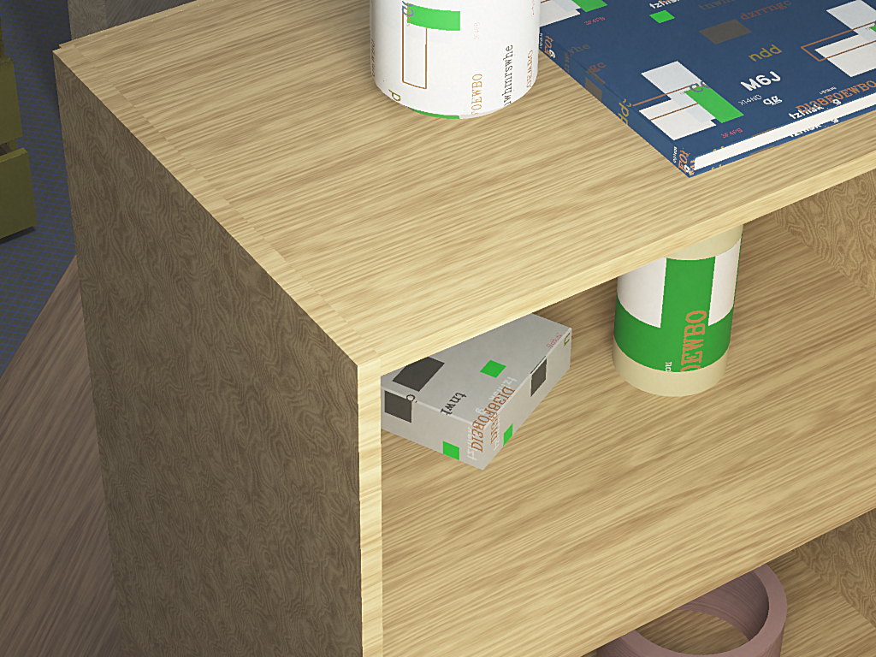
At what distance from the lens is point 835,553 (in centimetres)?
121.8

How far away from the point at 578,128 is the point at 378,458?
0.530 ft

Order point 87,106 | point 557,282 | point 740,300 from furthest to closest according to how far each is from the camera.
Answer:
1. point 740,300
2. point 87,106
3. point 557,282

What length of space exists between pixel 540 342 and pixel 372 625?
231mm

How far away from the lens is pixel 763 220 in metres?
1.158

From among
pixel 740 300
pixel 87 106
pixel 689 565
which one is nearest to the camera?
pixel 87 106

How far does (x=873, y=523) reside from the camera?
3.865 ft

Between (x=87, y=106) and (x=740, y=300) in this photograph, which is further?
(x=740, y=300)

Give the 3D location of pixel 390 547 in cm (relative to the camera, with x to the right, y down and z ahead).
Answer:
(-2.0, 9.4, 97.5)

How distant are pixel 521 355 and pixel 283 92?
0.668 feet

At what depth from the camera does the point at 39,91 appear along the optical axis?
3.180m

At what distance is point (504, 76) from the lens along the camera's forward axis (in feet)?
2.835

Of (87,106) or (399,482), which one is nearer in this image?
(87,106)

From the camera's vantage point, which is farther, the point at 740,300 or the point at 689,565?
the point at 740,300

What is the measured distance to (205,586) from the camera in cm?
98.5

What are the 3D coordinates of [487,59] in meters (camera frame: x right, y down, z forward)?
(0.018, -0.101, 0.855)

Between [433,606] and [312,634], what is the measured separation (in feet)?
0.243

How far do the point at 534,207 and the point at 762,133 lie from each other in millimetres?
94

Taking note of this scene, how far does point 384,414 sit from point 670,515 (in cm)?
13.6

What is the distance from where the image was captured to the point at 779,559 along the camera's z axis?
4.098 ft

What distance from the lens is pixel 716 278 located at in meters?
1.013

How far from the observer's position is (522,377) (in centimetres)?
102.3

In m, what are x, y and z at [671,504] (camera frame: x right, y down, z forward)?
(0.102, 0.077, 0.998)
